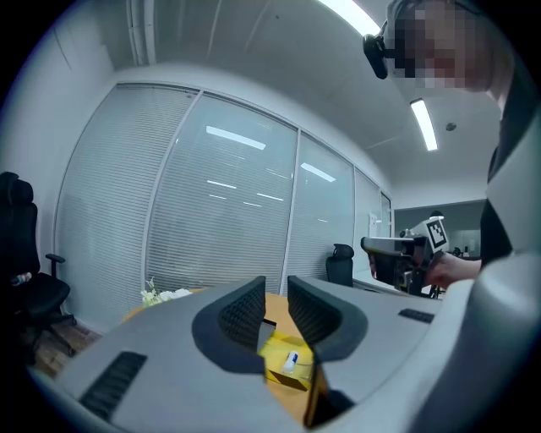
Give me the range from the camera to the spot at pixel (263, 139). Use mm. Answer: 1095 millimetres.
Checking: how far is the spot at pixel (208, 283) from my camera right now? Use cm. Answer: 82.0 centimetres.
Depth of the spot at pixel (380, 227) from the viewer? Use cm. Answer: 206.2 centimetres.
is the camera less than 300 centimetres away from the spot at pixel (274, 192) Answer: Yes.
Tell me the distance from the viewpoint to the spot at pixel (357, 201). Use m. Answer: 1.690 metres.
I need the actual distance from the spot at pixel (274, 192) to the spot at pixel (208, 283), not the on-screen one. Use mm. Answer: 906 millimetres.
